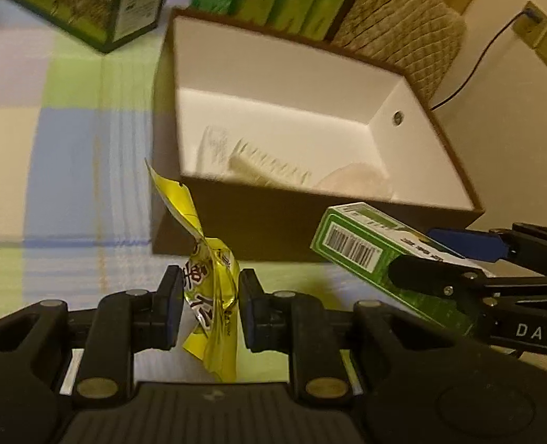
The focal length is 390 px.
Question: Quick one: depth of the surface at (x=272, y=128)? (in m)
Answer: approx. 0.51m

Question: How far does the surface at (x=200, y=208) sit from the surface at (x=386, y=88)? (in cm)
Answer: approx. 39cm

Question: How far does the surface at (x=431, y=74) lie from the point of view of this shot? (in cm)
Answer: approx. 90cm

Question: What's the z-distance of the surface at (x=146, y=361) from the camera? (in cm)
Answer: approx. 29cm

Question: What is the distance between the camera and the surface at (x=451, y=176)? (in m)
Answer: approx. 0.45m

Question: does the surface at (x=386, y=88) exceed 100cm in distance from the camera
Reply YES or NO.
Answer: NO

